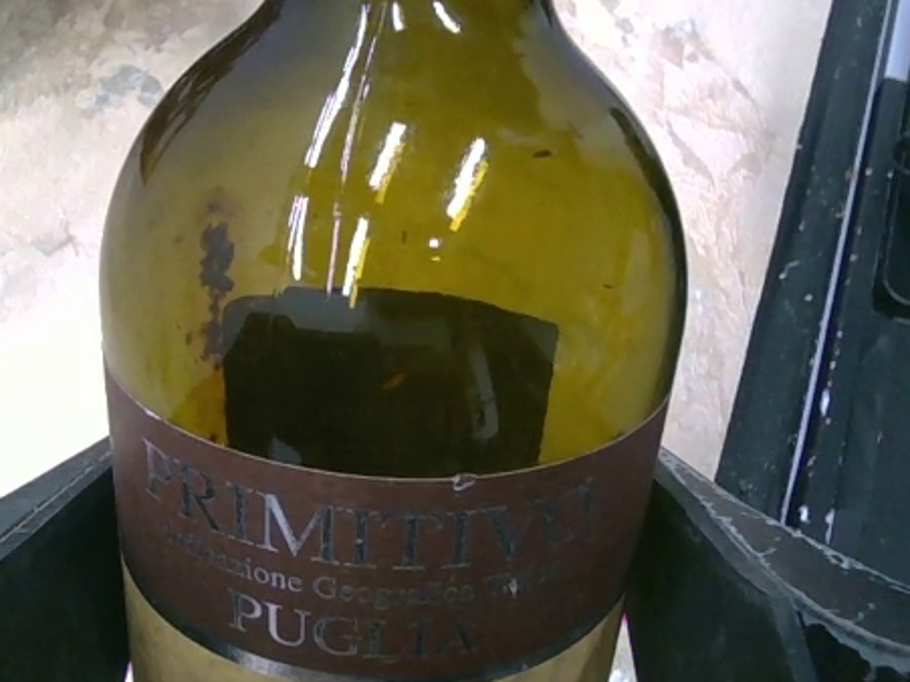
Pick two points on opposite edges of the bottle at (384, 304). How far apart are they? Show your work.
True size ≈ 6.7 cm
Endpoints: (101, 304), (683, 304)
Size in pixels = 683 - 101 = 582 px
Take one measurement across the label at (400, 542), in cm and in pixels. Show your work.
True size ≈ 6.3 cm
Endpoints: (119, 526), (633, 556)
Size in pixels = √((633 - 119)² + (556 - 526)²) = 515 px
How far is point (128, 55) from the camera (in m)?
0.394
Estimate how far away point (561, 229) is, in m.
0.089
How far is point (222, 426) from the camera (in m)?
0.088
